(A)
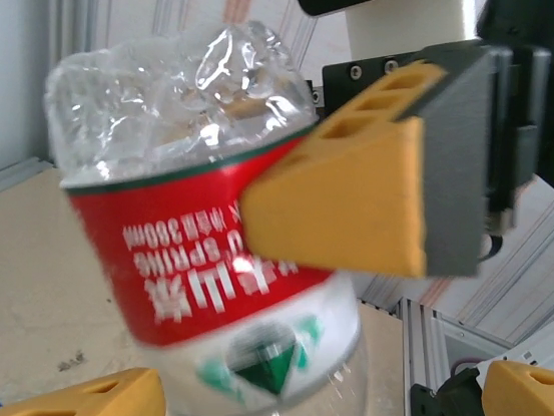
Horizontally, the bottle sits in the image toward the left.
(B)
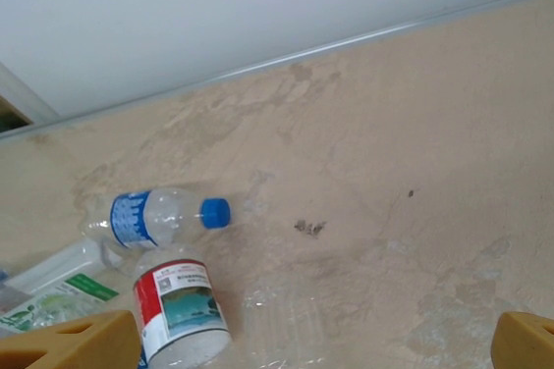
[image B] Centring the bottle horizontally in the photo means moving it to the right.
